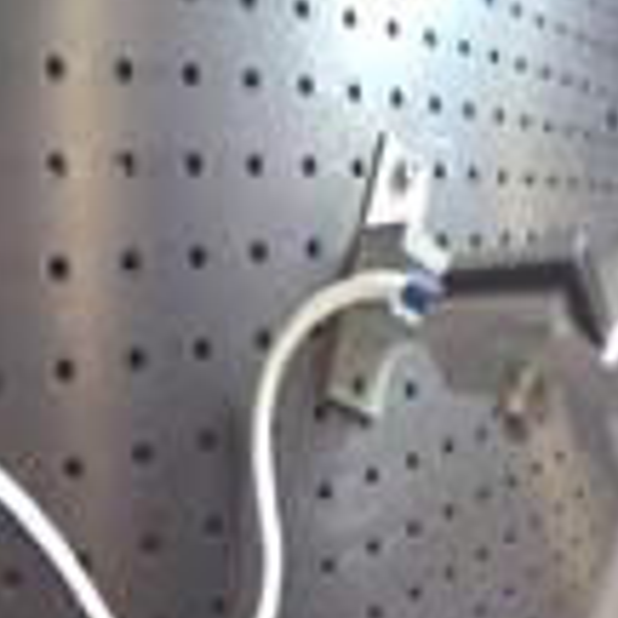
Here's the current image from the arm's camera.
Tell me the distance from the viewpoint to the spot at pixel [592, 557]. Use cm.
36.5 centimetres
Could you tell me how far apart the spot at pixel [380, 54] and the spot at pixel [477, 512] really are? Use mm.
175 millimetres
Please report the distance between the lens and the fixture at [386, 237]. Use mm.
226 millimetres
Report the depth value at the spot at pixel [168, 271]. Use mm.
200 millimetres
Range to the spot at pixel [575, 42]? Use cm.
34.7 centimetres
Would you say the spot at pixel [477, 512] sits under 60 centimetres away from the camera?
Yes
